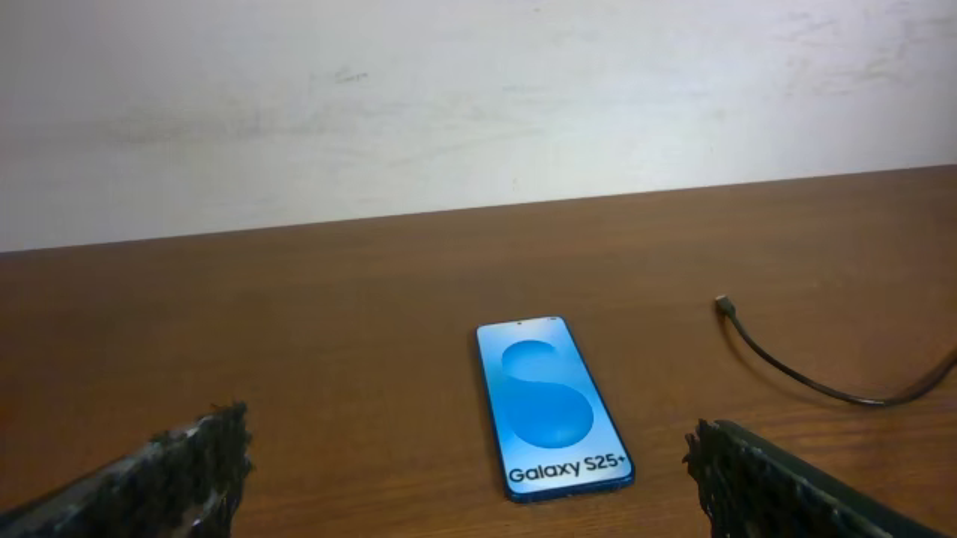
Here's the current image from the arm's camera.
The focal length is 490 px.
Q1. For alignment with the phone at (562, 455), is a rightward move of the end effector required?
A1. yes

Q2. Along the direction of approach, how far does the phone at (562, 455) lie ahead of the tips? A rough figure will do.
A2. 14 cm

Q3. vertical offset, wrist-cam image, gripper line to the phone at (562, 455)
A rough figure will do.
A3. down: 16 cm

